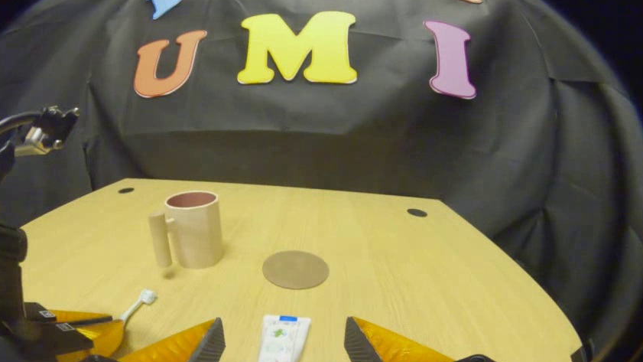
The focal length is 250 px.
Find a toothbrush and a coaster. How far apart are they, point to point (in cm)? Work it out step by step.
Toothbrush: pixel (138, 303), depth ≈ 23.5 cm
Coaster: pixel (296, 270), depth ≈ 33.1 cm
Gap across the image ≈ 19.3 cm
Depth gap = 33.1 − 23.5 = 9.6 cm
Distance = √(gap across the image² + depth gap²) = √(19.3² + 9.6²) = 21.6 cm
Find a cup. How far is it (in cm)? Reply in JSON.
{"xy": [192, 229], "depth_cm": 29.9}
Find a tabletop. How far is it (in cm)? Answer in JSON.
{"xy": [448, 275], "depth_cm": 31.1}
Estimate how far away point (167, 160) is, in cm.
73.5
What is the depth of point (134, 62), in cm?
64.2
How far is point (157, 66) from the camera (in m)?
0.646
